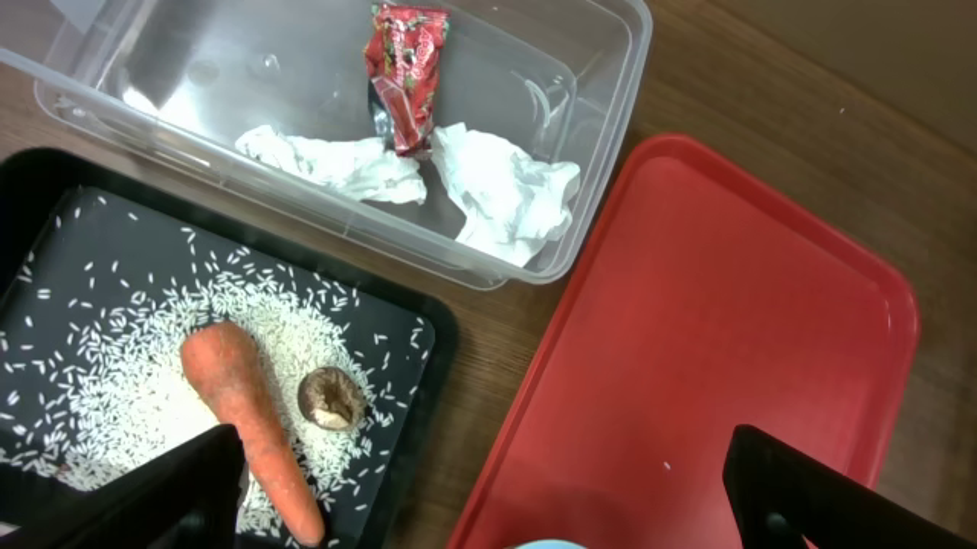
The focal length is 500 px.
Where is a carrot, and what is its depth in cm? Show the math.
Pixel: (219, 353)
Endpoints: (200, 331), (315, 502)
Span in the image = sqrt((315 - 200)**2 + (502 - 331)**2) = 206 px
Actual span ~ 12.3 cm
Depth = focal length * actual span / span in the image = 500 * 12.3 / 206 = 29.9 cm
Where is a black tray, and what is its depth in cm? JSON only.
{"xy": [49, 180], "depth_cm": 29.1}
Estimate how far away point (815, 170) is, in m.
0.435
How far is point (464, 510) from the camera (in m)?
0.331
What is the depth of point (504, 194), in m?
0.313
